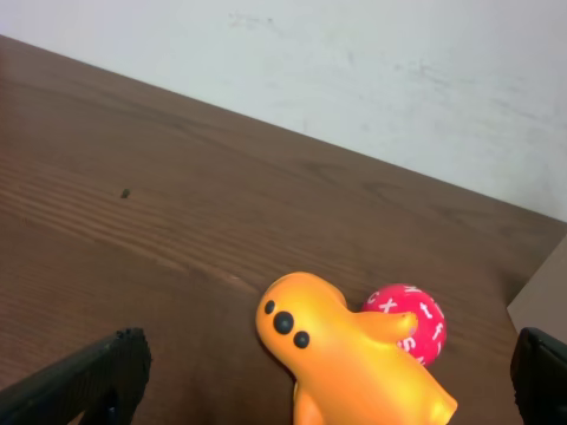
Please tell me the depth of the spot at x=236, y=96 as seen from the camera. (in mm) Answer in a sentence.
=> It's about 593 mm away.
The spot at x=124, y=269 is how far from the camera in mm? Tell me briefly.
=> Around 308 mm.
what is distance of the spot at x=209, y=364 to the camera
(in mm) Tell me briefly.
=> Approximately 259 mm.
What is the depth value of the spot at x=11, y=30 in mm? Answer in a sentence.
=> The camera is 614 mm from the spot at x=11, y=30.
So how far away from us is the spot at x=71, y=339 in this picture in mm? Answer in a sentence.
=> The camera is 254 mm from the spot at x=71, y=339.
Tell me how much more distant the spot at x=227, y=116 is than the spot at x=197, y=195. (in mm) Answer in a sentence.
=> It's 180 mm farther away.
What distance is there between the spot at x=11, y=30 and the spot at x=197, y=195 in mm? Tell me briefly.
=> Just about 454 mm.
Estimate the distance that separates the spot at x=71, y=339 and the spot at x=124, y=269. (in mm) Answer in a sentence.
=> My estimate is 66 mm.
